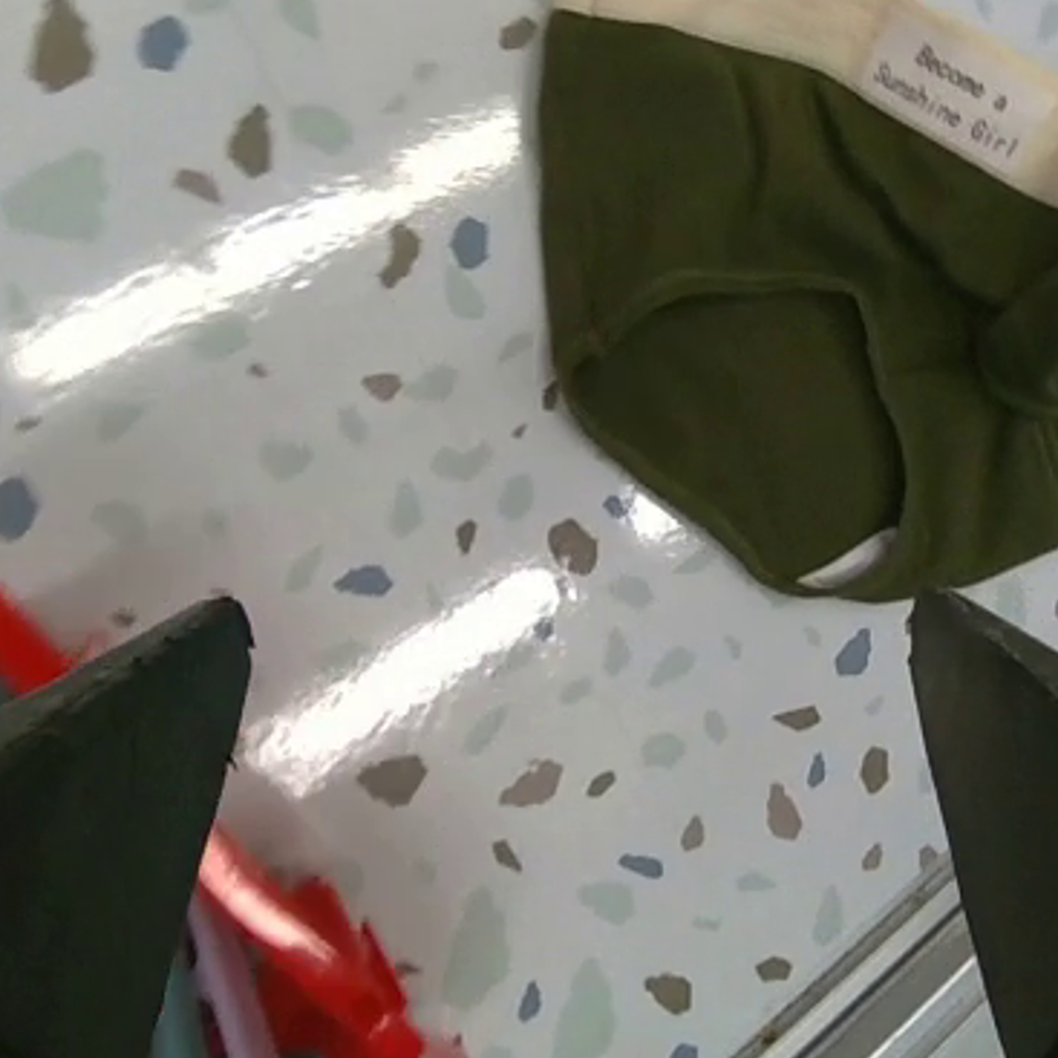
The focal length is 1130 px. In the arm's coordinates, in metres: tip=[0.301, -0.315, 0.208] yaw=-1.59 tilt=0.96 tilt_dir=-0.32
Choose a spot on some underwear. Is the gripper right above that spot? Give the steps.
Underwear: pixel (851, 249)
Spot straight below the gripper: (345, 544)
Gap right in the picture ≈ 0.164 m
Gap up in the picture ≈ 0.098 m
Picture right, in the arm's axes = (cos(yaw), sin(yaw)) = (cos(-1.59), sin(-1.59)) = (-0.019, -1.000)
Picture up, in the arm's axes = (-sin(yaw), cos(yaw)) = (1.000, -0.019)
Move = gap right × picture right + gap up × picture up = 0.164 × (-0.019, -1.000) + 0.098 × (1.000, -0.019) = (0.095, -0.166) m
Goal = tip + move = (0.301, -0.315) + (0.095, -0.166) = (0.396, -0.481) m
Distance to move = √(0.095² + (-0.166)²) = 0.191 m
Lined up (within 0.02 m)? 0.191 ≥ 0.02, so no
